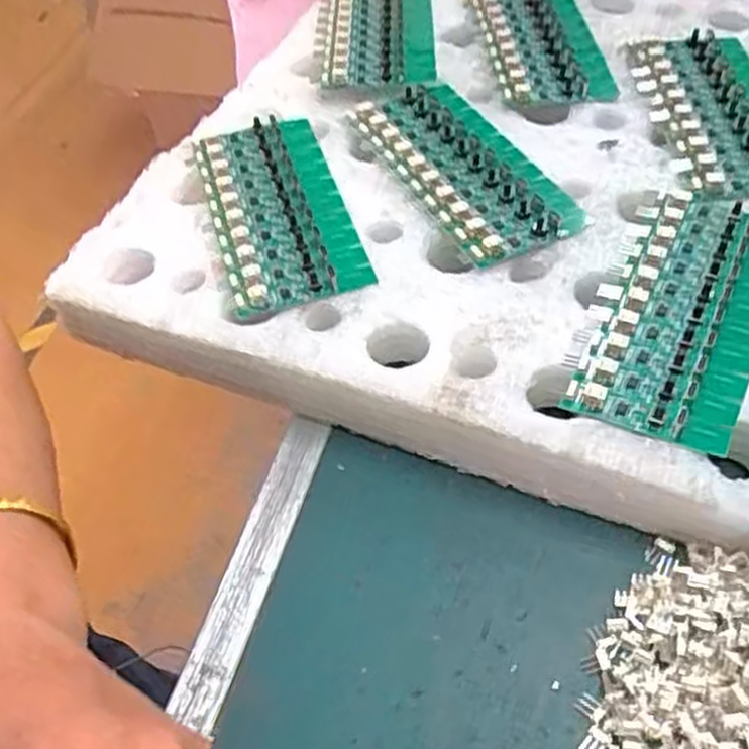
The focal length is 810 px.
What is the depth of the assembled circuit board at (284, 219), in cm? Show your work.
Endpoints: (255, 117), (315, 302)
True size: about 9.3 cm
Size in pixels = sqrt((315 - 255)^2 + (302 - 117)^2) = 194 px
Distance from the camera = focal length * true size / size in pixels = 810 * 9.3 / 194 = 38.8 cm
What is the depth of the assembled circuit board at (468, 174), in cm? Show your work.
Endpoints: (395, 92), (537, 251)
True size: about 10.4 cm
Size in pixels = sqrt((537 - 395)^2 + (251 - 92)^2) = 213 px
Distance from the camera = focal length * true size / size in pixels = 810 * 10.4 / 213 = 39.5 cm
